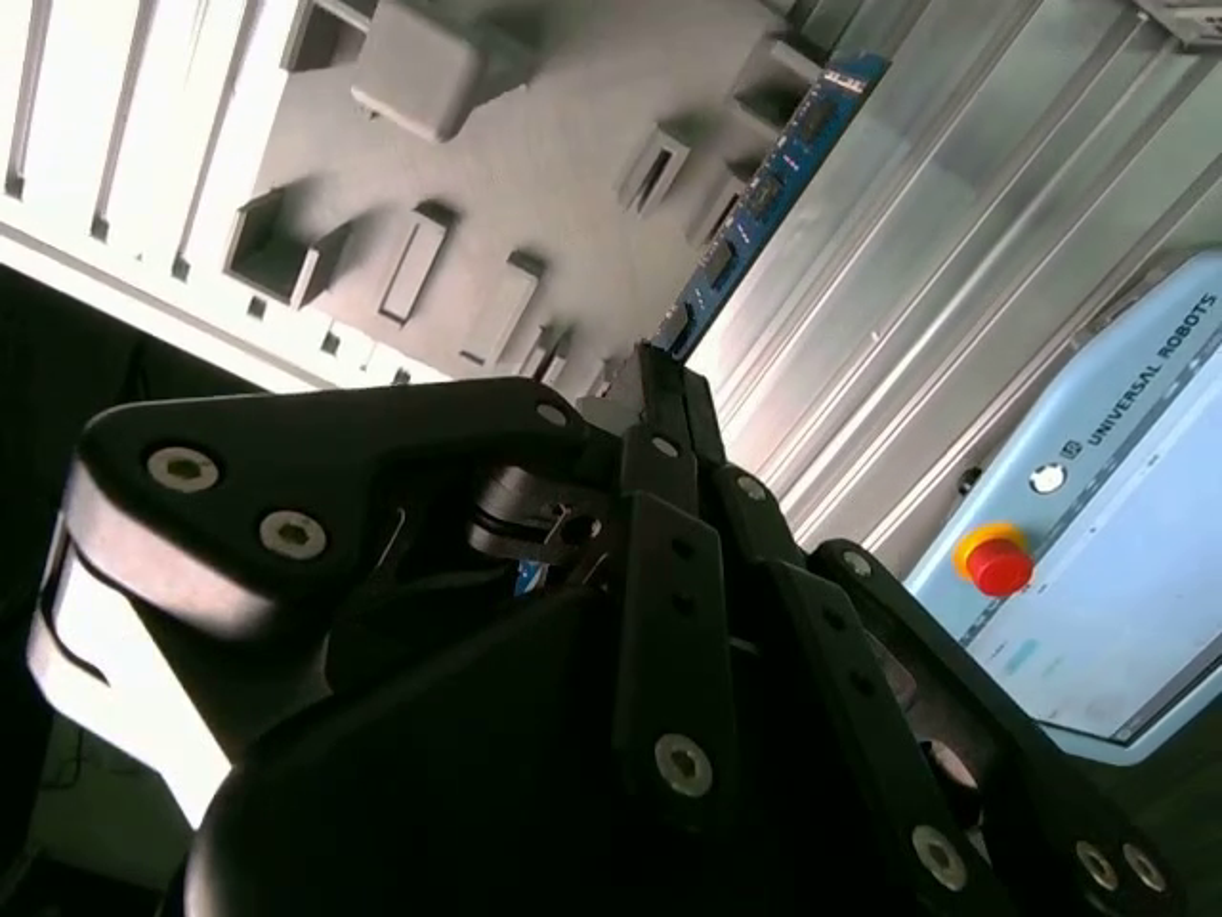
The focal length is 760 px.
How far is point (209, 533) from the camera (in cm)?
6.9
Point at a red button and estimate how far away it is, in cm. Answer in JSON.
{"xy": [999, 564], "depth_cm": 37.4}
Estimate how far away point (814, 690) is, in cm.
8.5
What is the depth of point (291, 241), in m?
0.359
